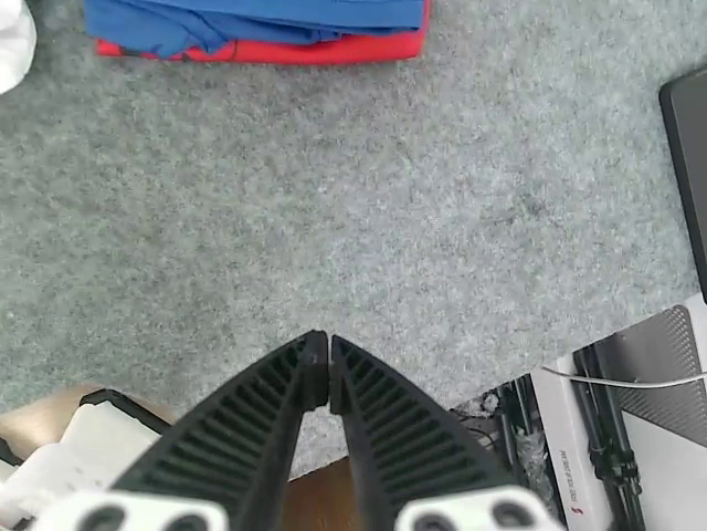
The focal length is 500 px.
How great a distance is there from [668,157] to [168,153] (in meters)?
0.309

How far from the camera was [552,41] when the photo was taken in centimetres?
29.3

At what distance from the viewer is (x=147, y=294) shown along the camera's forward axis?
0.245 m

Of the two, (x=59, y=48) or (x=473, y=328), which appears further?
(x=473, y=328)

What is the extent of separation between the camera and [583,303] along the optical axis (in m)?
0.326

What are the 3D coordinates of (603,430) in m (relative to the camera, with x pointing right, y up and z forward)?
(0.509, -0.350, 1.063)

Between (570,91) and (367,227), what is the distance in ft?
0.495

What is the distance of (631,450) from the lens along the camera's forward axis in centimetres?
100.5

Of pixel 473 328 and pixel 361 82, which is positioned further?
pixel 473 328

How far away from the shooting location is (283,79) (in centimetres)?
25.1

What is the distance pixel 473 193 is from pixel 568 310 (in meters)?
0.104

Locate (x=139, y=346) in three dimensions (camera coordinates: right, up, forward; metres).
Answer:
(-0.111, -0.040, 0.247)

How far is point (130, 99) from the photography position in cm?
23.1

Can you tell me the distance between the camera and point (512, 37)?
0.285 meters

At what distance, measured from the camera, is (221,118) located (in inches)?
9.63

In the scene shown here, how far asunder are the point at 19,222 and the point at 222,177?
0.300 feet

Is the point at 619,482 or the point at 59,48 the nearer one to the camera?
the point at 59,48

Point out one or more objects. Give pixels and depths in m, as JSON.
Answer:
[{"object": "blue shirt", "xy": [254, 21], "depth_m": 0.214}]
